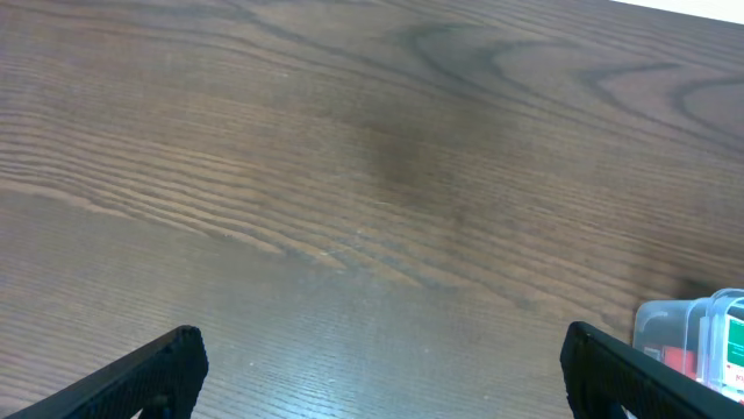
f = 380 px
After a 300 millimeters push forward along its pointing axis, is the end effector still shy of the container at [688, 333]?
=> no
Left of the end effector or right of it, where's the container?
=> right
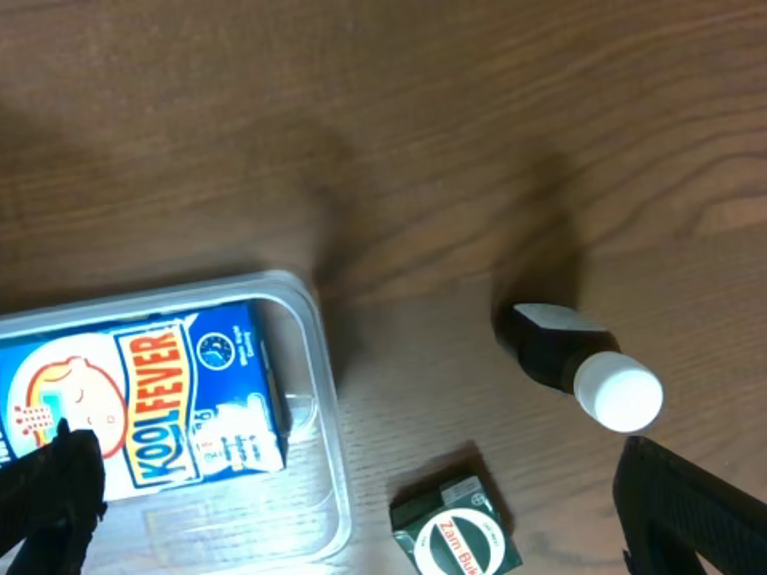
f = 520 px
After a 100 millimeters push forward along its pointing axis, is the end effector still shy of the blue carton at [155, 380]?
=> yes
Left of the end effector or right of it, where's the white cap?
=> right
